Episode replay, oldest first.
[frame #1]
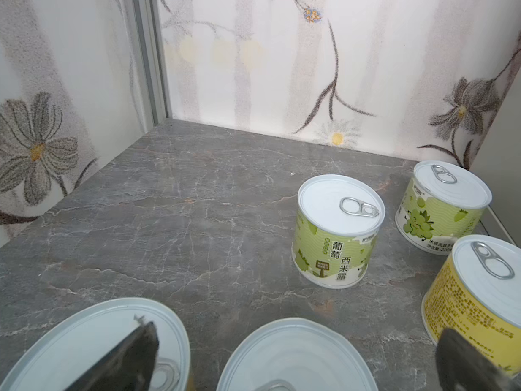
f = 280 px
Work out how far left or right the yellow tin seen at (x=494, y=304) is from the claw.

12.8 cm right

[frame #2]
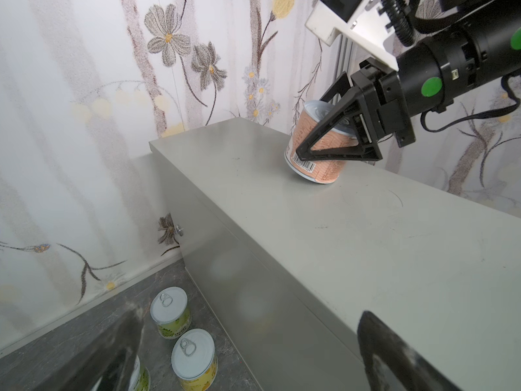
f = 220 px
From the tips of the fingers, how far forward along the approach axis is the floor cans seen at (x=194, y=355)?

16.3 cm

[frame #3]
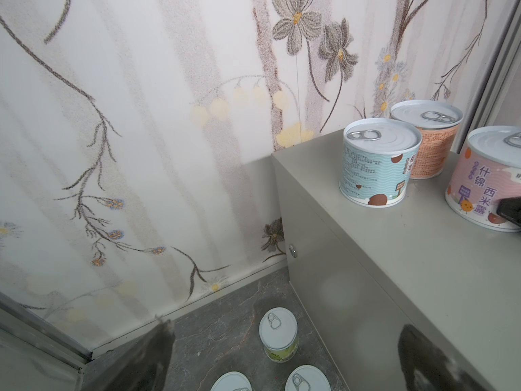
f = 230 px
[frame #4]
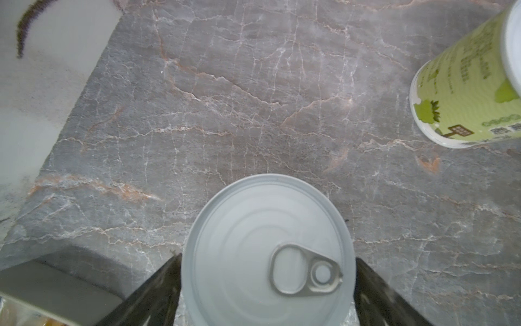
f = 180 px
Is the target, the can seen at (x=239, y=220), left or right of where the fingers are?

left

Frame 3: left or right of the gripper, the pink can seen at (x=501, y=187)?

right

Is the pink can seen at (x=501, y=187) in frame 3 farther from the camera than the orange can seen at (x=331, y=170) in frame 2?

no

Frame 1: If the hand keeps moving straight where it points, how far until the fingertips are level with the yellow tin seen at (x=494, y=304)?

6.3 cm

